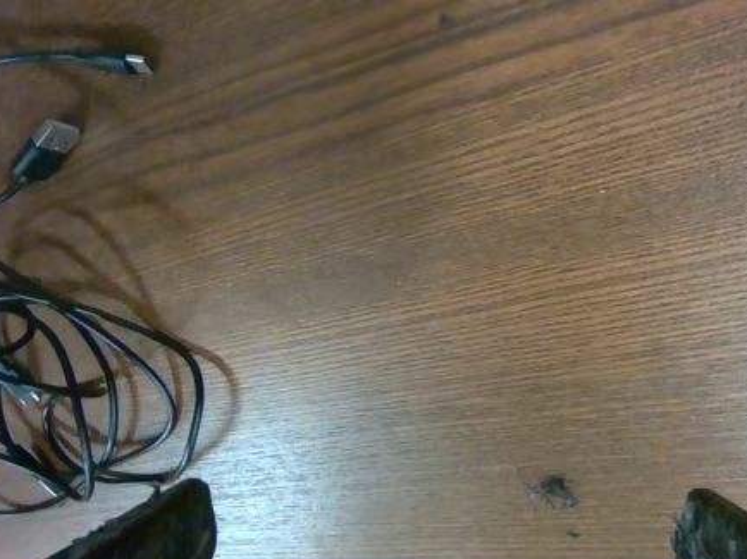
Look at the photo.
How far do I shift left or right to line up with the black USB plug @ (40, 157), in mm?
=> Left by 172 millimetres.
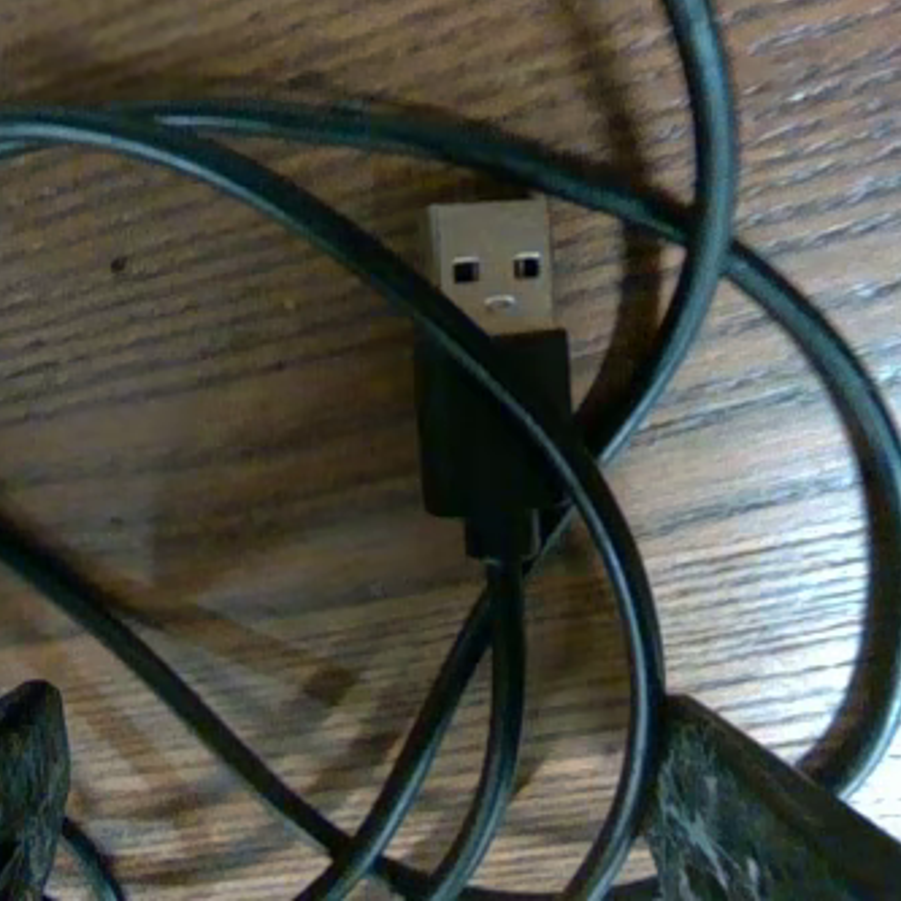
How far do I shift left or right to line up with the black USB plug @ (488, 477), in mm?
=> Right by 13 millimetres.
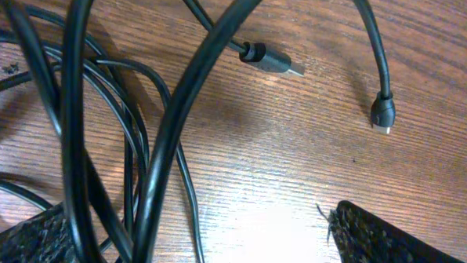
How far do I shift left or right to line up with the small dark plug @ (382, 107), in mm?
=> Right by 86 millimetres.
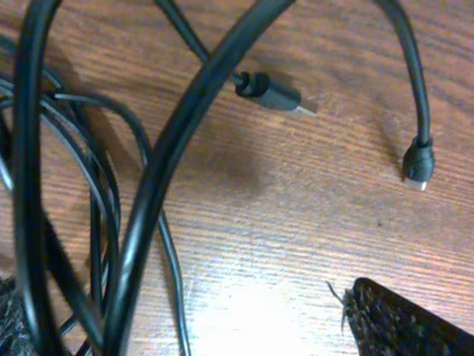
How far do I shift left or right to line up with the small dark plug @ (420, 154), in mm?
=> Right by 89 millimetres.
